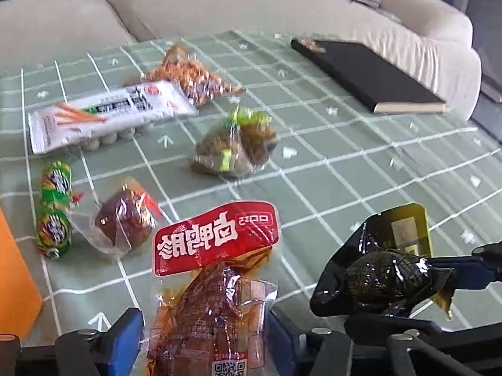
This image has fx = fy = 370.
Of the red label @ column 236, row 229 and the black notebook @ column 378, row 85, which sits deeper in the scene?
black notebook

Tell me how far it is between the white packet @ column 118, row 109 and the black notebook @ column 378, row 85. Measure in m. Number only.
0.326

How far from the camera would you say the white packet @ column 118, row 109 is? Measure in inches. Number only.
11.5

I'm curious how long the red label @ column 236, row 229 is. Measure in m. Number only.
0.060

